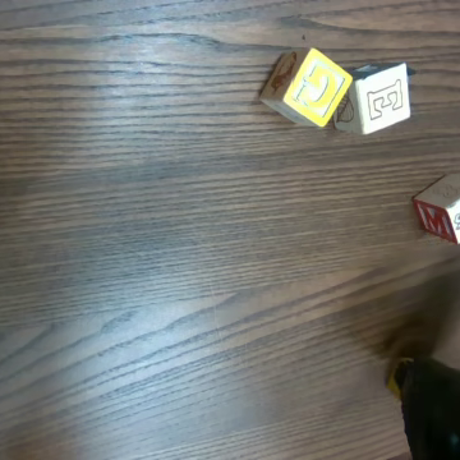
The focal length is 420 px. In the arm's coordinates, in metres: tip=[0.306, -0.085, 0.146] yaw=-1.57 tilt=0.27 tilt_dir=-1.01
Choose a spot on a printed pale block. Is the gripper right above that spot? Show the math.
Printed pale block: at (376, 107)
Going straight down, the gripper lands at: (116, 207)
Offset right in the image ≈ 0.137 m
Offset up in the image ≈ 0.057 m
Image right, in the arm's axes = (cos(yaw), sin(yaw)) = (cos(-1.57), sin(-1.57)) = (0.001, -1.000)
Image up, in the arm's axes = (-sin(yaw), cos(yaw)) = (1.000, 0.001)
Move = offset right · image right + offset up · image up = 0.137 · (0.001, -1.000) + 0.057 · (1.000, 0.001) = (0.057, -0.137) m
Target = tip + move = (0.306, -0.085) + (0.057, -0.137) = (0.363, -0.222) m
Distance to move = √(0.057² + (-0.137)²) = 0.148 m
Lined up (within 0.02 m)? 0.148 ≥ 0.02, so no
